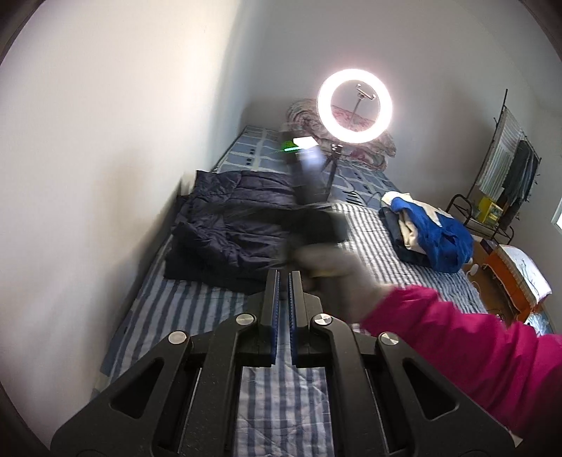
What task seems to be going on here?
Someone seems to be handling or folding a dark jacket laid out on a bed.
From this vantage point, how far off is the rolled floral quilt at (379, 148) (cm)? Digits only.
121.1
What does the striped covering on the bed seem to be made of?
Woven fabric
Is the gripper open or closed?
The gripper looks nearly closed, with only a narrow gap between its two dark fingers.
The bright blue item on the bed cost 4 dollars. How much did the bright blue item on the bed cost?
The bright blue item cost 4 dollars.
